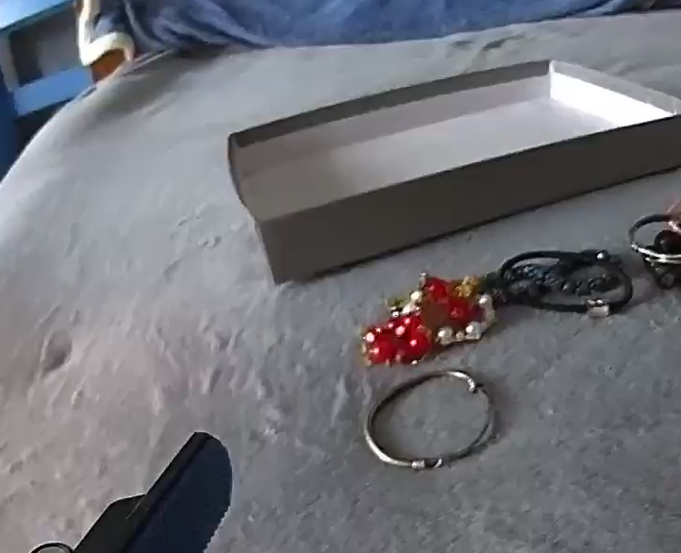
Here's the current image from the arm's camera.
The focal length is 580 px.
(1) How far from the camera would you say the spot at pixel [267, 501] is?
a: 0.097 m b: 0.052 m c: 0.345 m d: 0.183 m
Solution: d
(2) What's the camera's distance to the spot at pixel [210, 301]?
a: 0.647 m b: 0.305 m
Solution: b
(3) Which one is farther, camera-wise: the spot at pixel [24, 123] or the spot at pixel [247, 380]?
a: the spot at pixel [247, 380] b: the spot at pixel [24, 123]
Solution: b
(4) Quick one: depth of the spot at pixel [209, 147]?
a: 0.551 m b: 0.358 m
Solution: a
